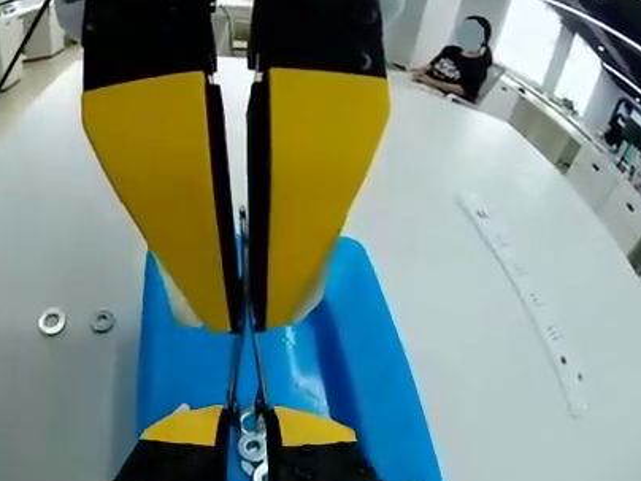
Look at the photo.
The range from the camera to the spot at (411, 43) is 391.4 cm.
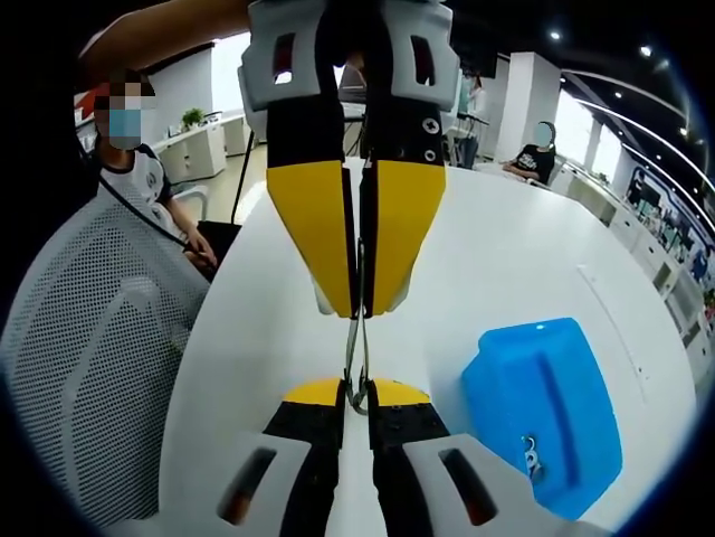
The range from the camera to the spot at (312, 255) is 6.4 cm.
